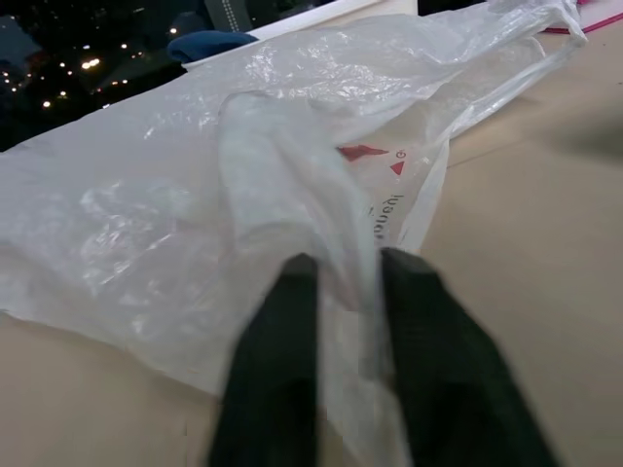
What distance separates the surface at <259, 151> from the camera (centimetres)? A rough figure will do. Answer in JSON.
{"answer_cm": 12}
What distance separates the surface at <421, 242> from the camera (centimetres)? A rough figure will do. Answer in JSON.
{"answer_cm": 17}
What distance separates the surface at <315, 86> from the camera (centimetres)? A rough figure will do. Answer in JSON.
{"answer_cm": 21}
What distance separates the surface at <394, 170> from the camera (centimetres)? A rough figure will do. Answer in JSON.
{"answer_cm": 22}
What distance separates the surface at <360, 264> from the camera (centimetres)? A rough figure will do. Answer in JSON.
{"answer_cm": 8}
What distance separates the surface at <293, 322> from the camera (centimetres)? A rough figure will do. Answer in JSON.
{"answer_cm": 7}
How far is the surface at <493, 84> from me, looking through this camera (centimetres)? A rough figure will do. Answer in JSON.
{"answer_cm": 26}
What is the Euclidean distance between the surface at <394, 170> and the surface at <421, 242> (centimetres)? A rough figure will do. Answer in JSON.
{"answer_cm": 6}
